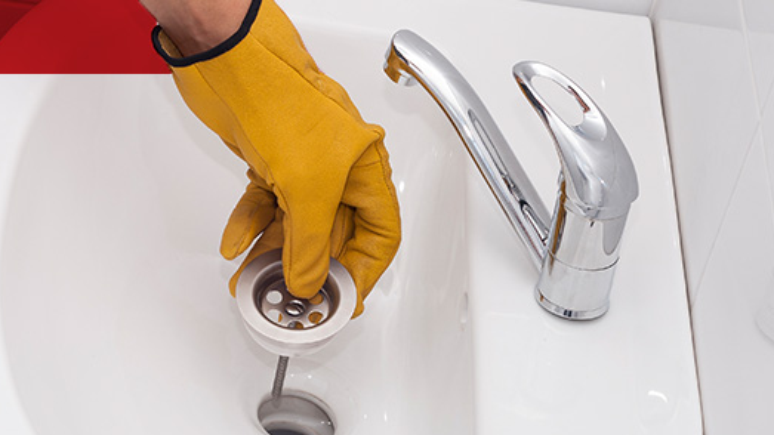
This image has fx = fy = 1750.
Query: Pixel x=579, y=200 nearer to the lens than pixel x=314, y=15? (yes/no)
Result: Yes
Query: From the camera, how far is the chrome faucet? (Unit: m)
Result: 0.943 m
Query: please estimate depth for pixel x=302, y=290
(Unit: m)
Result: 1.047 m
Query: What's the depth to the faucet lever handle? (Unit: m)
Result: 0.940 m
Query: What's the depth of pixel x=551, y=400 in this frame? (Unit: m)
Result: 0.983 m
